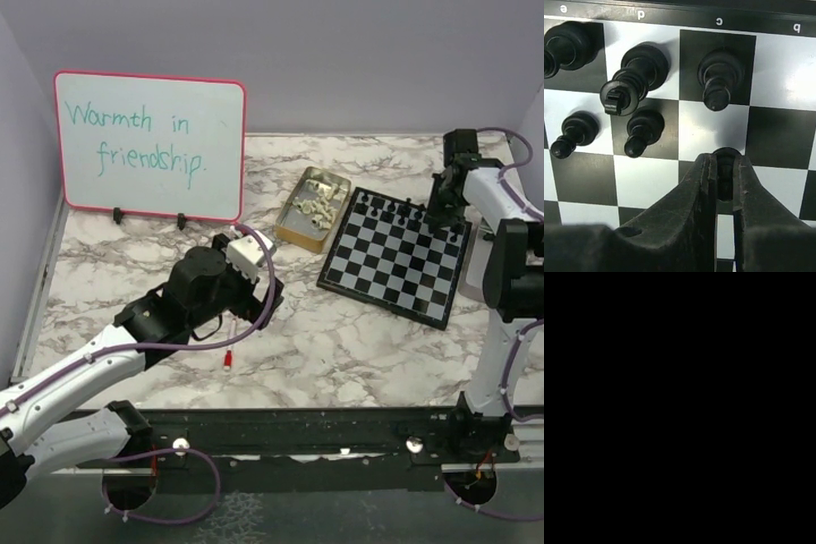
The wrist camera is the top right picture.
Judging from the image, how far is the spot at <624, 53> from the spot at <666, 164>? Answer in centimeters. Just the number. 5.7
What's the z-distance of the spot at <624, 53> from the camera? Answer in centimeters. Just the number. 15.6
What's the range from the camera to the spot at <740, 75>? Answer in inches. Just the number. 5.7
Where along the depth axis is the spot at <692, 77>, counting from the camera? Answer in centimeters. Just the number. 15.6
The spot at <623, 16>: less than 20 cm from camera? Yep.
